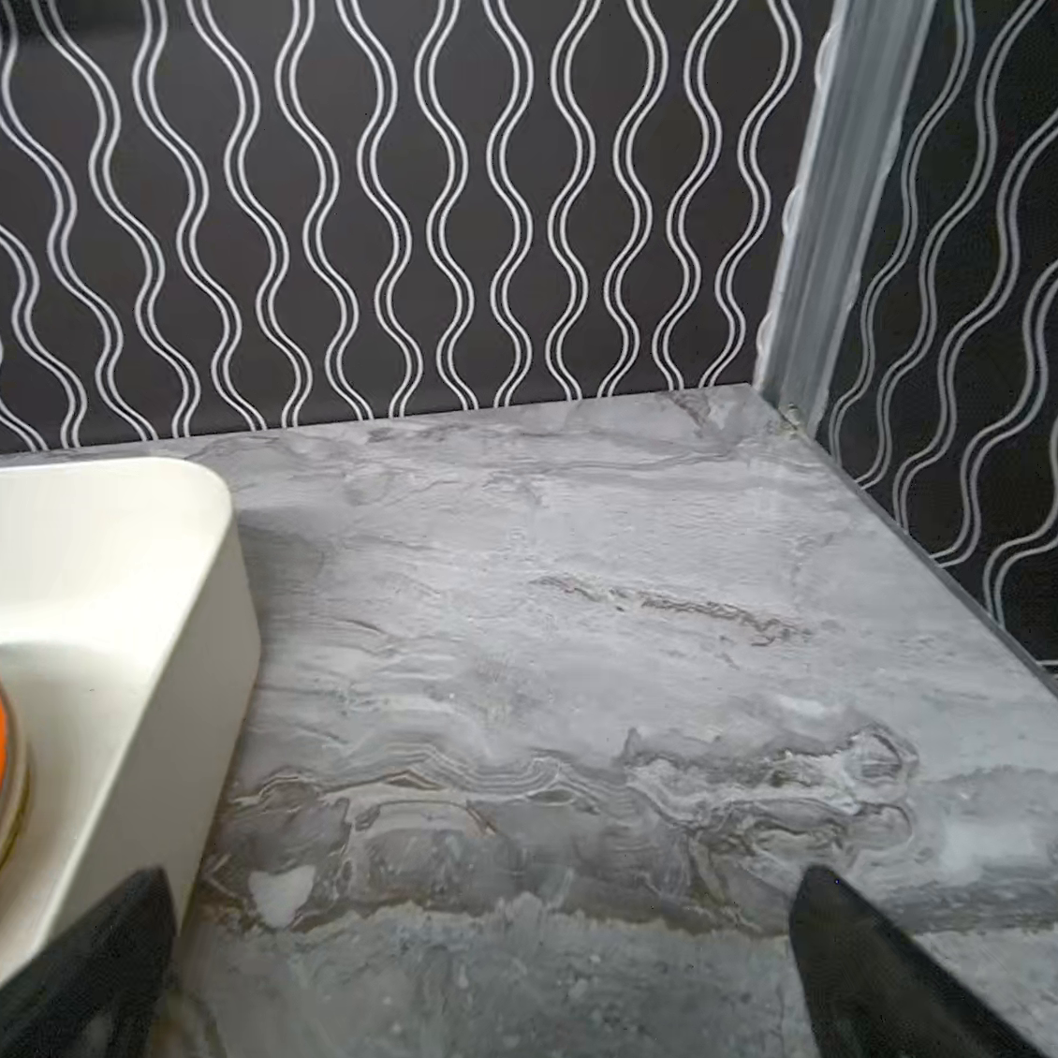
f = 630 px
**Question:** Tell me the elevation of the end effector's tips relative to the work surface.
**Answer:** The drop is 10.5 centimeters.

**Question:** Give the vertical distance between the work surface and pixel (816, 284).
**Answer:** It's 5.8 centimeters up.

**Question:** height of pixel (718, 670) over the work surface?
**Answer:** It's 0.0 centimeters up.

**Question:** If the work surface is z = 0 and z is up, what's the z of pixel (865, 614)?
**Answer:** Its height is 0.0 centimeters.

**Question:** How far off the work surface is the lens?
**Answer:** The camera is at 20.2 centimeters.

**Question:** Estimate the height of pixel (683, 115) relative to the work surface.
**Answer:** It's 15.5 centimeters up.

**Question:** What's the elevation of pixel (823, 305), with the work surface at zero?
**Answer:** It's 4.5 centimeters up.

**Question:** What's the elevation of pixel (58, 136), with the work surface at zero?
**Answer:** It's 16.6 centimeters up.

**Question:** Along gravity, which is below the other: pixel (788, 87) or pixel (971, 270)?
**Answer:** Pixel (971, 270) is lower.

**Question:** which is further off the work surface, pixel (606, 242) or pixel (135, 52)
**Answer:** It's pixel (135, 52).

